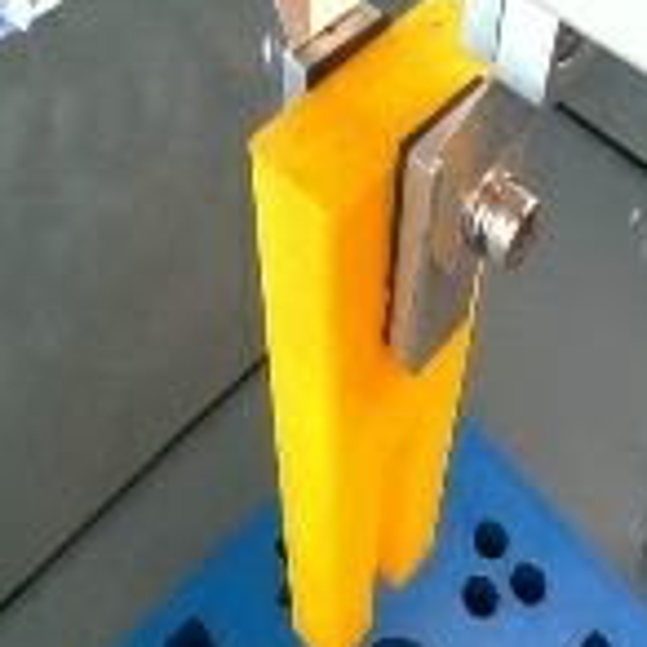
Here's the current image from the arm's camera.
When the surface at (560, 533) and the surface at (197, 281) are compared by distance to the camera, the closer is the surface at (560, 533).
The Euclidean distance from the surface at (77, 458) to the surface at (560, 533) measures 11.3 inches.
Comparing the surface at (104, 622) and the surface at (188, 24), the smaller distance from the camera belongs to the surface at (104, 622).
Between the surface at (192, 560) and the surface at (622, 618), the greater distance from the camera belongs to the surface at (192, 560).
The z-distance from the camera to the surface at (77, 458) is 16.7 inches.
